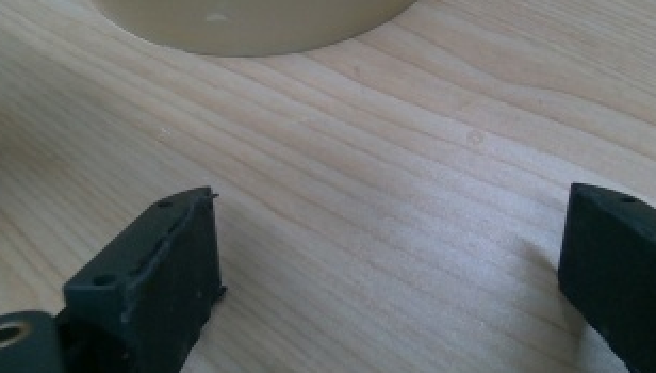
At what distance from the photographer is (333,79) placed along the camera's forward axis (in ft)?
0.427

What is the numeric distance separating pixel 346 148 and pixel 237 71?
0.134 feet

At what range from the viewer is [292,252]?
0.107 m

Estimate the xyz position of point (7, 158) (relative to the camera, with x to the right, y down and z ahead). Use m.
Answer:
(-0.082, -0.007, 0.123)

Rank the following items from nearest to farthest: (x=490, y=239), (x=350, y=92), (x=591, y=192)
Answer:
(x=591, y=192) < (x=490, y=239) < (x=350, y=92)

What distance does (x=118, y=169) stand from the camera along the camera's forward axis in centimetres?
12.0

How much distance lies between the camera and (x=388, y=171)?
11.6 cm

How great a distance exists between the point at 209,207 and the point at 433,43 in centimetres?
8.6

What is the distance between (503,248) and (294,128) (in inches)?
2.36

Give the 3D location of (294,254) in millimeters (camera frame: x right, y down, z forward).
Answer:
(-7, 16, 107)

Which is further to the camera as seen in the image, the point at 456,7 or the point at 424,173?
the point at 456,7

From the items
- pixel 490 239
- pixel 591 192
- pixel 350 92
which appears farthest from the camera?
pixel 350 92

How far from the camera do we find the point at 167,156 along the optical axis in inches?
4.75

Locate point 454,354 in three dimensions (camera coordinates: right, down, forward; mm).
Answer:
(26, 35, 94)

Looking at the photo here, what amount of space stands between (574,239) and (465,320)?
1.14 inches

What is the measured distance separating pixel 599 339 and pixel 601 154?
0.155ft

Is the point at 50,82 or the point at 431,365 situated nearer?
the point at 431,365

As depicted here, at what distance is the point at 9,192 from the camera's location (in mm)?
118

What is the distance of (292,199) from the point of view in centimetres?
11.3

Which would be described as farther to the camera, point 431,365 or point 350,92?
point 350,92

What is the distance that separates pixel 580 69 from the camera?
12.8 cm

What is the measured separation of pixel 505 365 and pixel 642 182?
0.059 meters

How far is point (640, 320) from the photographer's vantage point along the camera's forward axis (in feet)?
0.220
